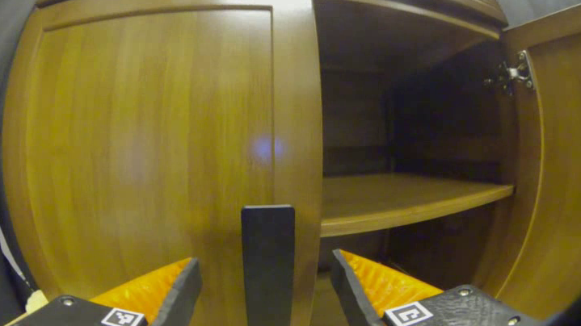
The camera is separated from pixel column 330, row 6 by 17.0 cm.
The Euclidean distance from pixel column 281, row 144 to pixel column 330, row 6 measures 13.6 cm.
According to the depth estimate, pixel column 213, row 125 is 13.9 cm from the camera.
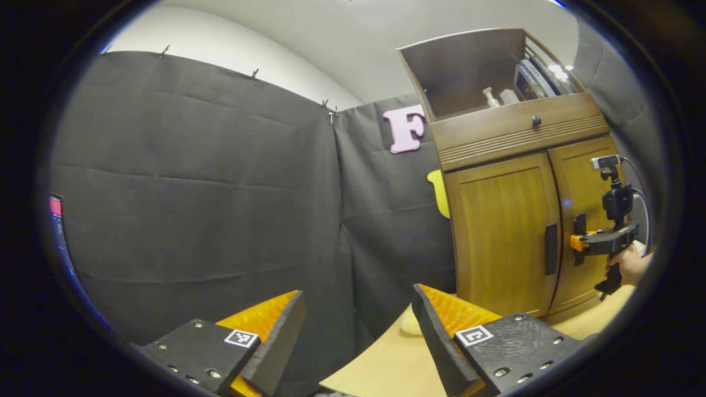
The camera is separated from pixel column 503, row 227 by 30.7 cm.
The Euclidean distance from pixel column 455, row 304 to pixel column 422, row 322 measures 2.3 cm.
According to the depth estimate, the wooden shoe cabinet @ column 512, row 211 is 29.9 cm from the camera.
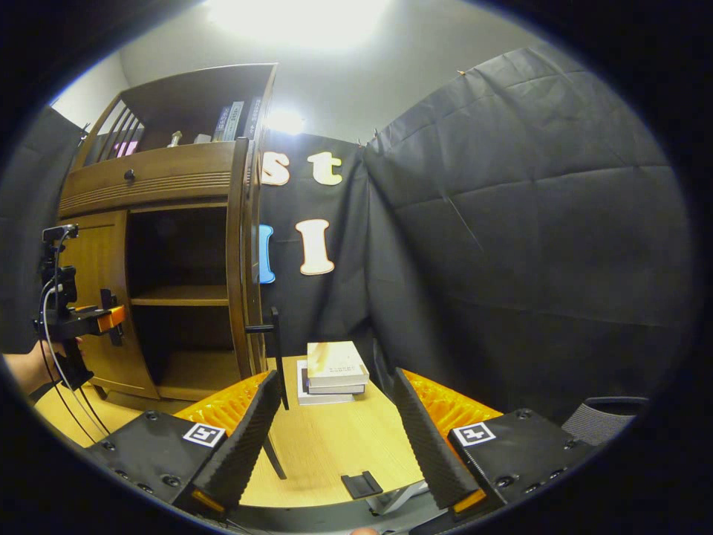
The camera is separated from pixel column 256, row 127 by 46.3 cm.
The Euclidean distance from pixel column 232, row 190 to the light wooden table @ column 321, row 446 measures 56.5 cm.
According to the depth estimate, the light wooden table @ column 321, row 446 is 38.2 cm from the camera.
